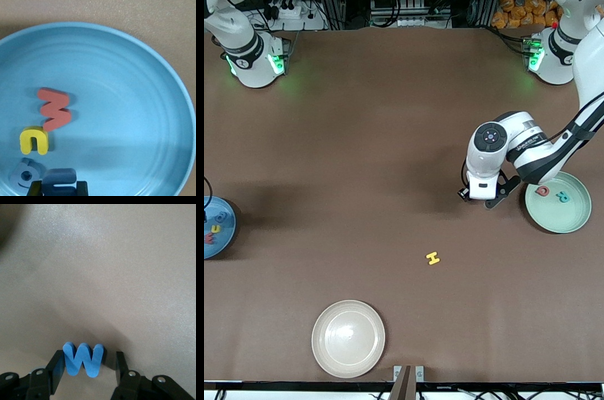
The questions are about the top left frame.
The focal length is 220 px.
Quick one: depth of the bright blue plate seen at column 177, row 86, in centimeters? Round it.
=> The camera is 17 cm from the bright blue plate seen at column 177, row 86.
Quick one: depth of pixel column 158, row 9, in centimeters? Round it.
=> The camera is 17 cm from pixel column 158, row 9.
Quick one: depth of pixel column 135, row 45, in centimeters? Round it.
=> The camera is 16 cm from pixel column 135, row 45.
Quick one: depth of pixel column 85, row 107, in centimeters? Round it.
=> The camera is 18 cm from pixel column 85, row 107.
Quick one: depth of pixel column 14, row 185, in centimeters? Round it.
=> The camera is 19 cm from pixel column 14, row 185.
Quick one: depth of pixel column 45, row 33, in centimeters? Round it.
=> The camera is 15 cm from pixel column 45, row 33.
